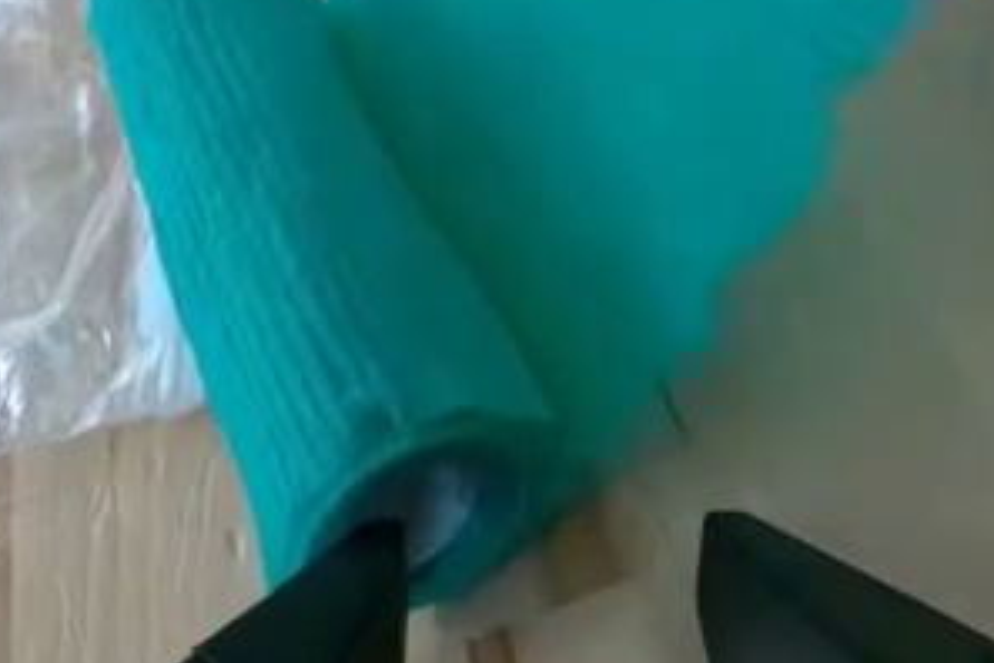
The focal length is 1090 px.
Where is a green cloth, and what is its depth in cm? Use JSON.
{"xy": [476, 159], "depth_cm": 14.8}
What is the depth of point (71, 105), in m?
0.205
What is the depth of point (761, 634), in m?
0.086
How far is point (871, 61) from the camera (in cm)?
13.2
